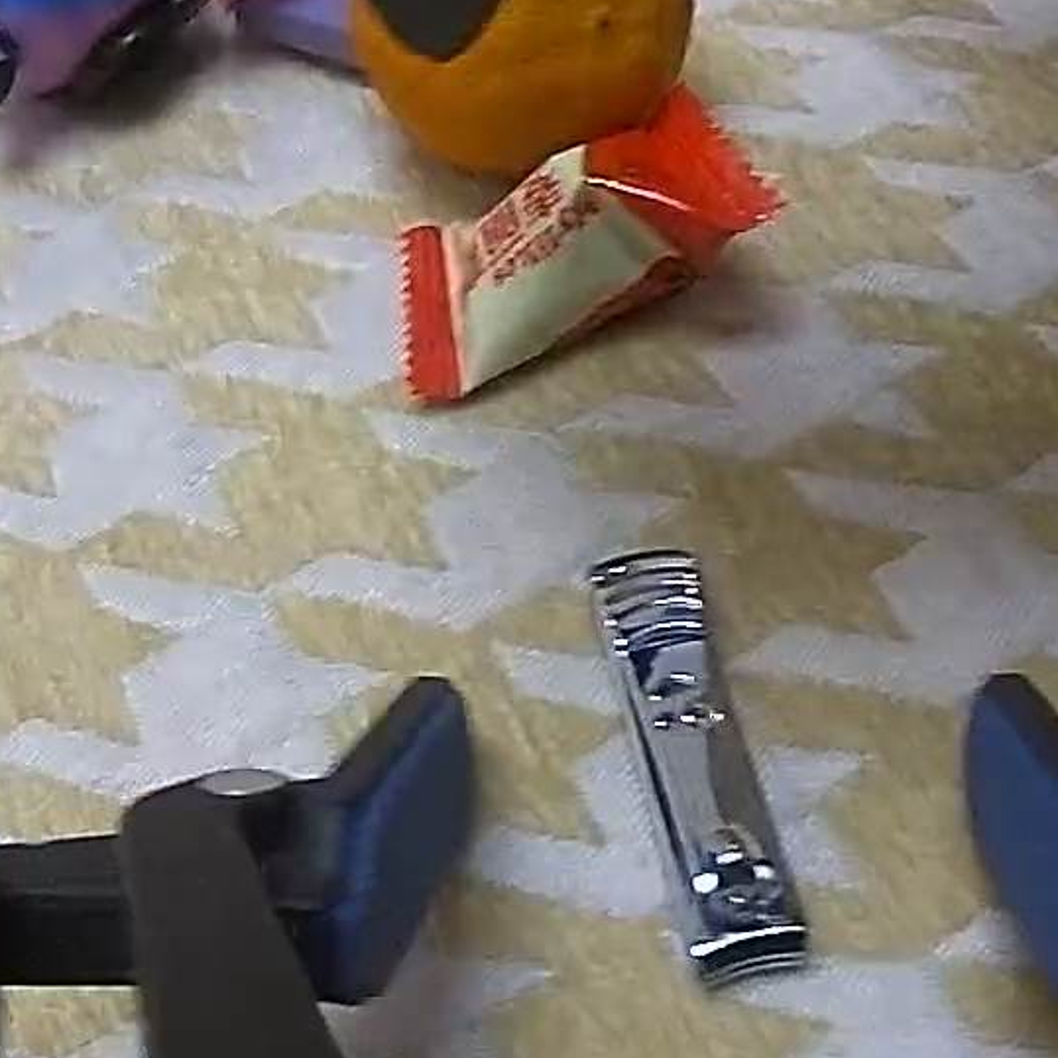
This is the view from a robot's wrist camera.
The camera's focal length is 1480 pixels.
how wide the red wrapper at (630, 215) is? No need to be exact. 2 centimeters
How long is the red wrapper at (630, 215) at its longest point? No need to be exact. 5 centimeters
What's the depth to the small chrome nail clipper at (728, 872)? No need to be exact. 15 centimeters
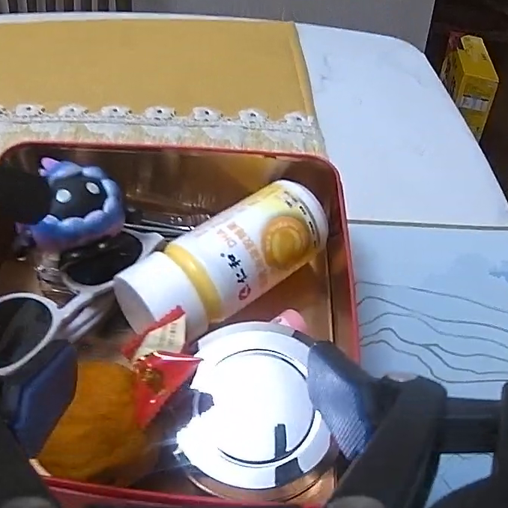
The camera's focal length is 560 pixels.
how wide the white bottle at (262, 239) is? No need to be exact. 4 centimeters
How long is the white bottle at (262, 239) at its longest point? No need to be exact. 11 centimeters
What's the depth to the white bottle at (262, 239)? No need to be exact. 26 centimeters
